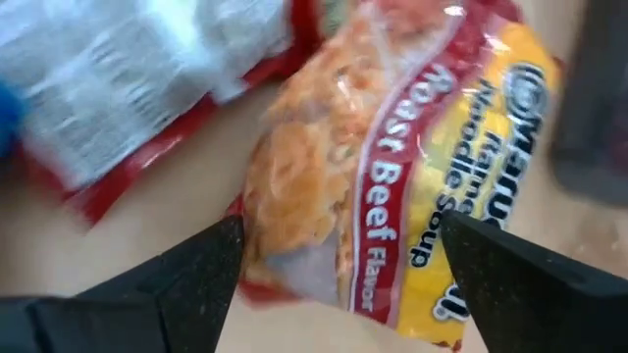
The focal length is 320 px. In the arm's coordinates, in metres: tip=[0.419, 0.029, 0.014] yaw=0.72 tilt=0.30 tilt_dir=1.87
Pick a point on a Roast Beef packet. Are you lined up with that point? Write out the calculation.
Roast Beef packet: pixel (392, 167)
Spot straight below the gripper: (344, 231)
Gap right in the image ≈ 0.011 m
Gap up in the image ≈ 0.023 m
Image right, in the arm's axes = (cos(yaw), sin(yaw)) = (cos(0.72), sin(0.72)) = (0.752, 0.659)
Image up, in the arm's axes = (-sin(yaw), cos(yaw)) = (-0.659, 0.752)
Move = gap right × image right + gap up × image up = 0.011 × (0.752, 0.659) + 0.023 × (-0.659, 0.752) = (-0.007, 0.025) m
Target = tip + move = (0.419, 0.029) + (-0.007, 0.025) = (0.412, 0.054) m
Distance to move = √((-0.007)² + 0.025²) = 0.026 m
Lined up (within 0.02 m)? 0.026 ≥ 0.02, so no
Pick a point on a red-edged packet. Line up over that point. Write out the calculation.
Red-edged packet: pixel (128, 89)
Spot straight below the gripper: (344, 231)
Gap right in the image ≈ -0.065 m
Gap up in the image ≈ 0.045 m
Image right, in the arm's axes = (cos(yaw), sin(yaw)) = (cos(0.72), sin(0.72)) = (0.752, 0.659)
Image up, in the arm's axes = (-sin(yaw), cos(yaw)) = (-0.659, 0.752)
Move = gap right × image right + gap up × image up = -0.065 × (0.752, 0.659) + 0.045 × (-0.659, 0.752) = (-0.079, -0.009) m
Target = tip + move = (0.419, 0.029) + (-0.079, -0.009) = (0.340, 0.020) m
Distance to move = √((-0.079)² + (-0.009)²) = 0.080 m
Lined up to begin with (within 0.02 m)? 0.080 ≥ 0.02, so no
